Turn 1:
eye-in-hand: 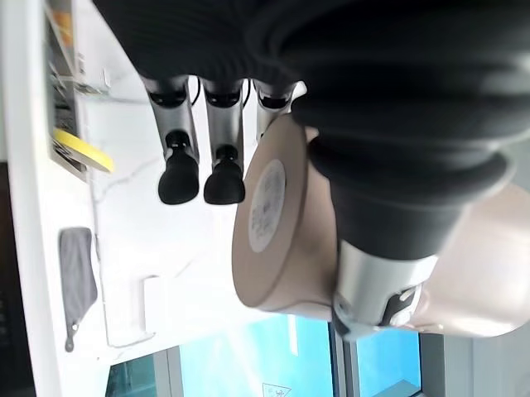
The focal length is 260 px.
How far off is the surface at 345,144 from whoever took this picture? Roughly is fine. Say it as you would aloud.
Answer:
six centimetres
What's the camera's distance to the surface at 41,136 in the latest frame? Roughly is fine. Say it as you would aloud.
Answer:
fifty centimetres
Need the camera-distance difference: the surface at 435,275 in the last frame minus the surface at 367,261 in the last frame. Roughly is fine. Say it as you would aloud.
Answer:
three centimetres
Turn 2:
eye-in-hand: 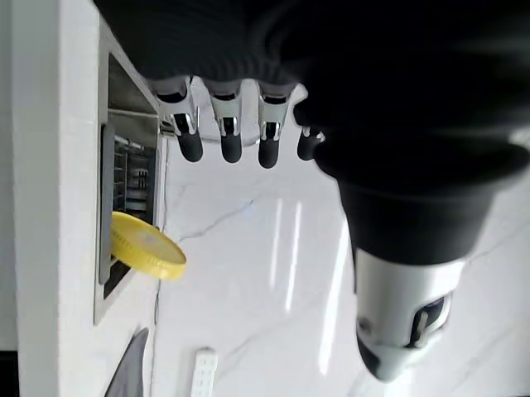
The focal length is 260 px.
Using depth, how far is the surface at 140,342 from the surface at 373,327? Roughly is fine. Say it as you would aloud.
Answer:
sixty-six centimetres
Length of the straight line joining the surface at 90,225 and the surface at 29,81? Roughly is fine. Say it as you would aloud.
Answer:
sixteen centimetres
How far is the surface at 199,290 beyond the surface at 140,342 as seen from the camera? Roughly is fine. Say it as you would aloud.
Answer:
twenty-five centimetres
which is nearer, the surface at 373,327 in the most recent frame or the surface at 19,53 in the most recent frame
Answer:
the surface at 373,327 in the most recent frame
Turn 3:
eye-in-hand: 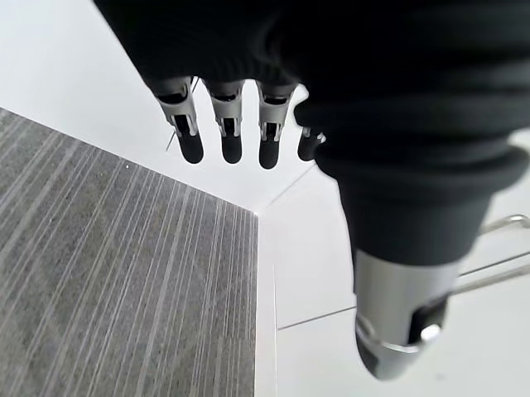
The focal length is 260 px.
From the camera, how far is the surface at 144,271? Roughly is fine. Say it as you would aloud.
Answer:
sixty-two centimetres
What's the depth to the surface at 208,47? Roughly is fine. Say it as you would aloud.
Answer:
seven centimetres
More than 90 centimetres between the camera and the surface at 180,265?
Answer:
no
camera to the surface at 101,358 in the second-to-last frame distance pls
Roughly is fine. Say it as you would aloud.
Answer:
thirty-eight centimetres
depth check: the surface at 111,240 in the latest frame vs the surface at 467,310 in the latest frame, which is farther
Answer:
the surface at 111,240 in the latest frame
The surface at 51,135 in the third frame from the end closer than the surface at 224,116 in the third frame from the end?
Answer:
no
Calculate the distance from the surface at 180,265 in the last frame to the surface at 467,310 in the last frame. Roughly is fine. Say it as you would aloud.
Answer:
sixty centimetres
